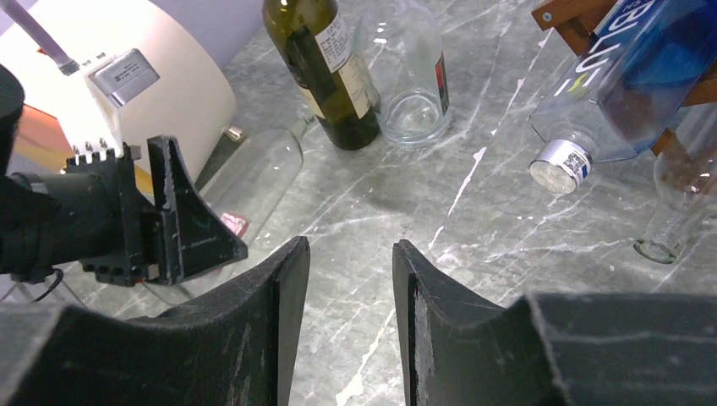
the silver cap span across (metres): 0.032
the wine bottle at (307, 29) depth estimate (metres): 0.340
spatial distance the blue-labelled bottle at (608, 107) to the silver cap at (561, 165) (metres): 0.044
